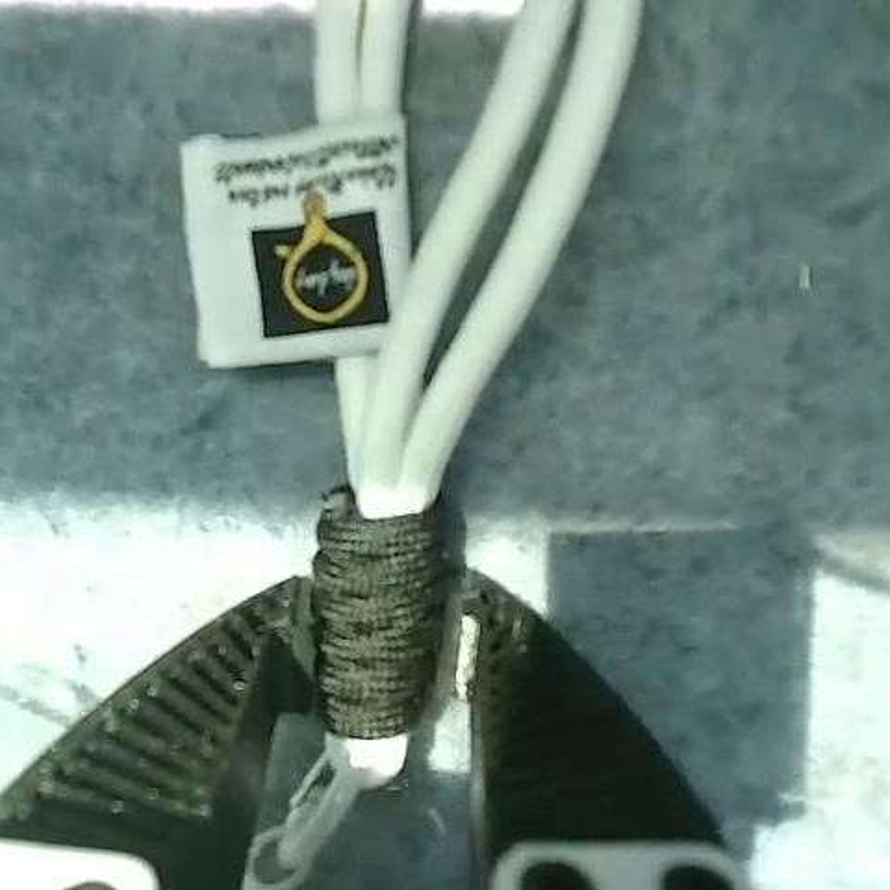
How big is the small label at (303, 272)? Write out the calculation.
Physical span ≈ 2.8 cm
Endpoints: (290, 134), (312, 359)
Apparent span = √((312 − 290)² + (359 − 134)²) = 226 px
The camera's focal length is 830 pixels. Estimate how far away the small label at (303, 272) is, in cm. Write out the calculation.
Distance from the camera = focal length × physical span / apparent span = 830 × 2.8 / 226 = 10.3 cm
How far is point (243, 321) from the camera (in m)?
0.110
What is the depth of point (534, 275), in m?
0.102
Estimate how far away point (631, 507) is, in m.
0.116
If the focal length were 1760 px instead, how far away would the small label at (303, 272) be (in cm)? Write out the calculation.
Distance from the camera = focal length × physical span / apparent span = 1760 × 2.8 / 226 = 21.8 cm
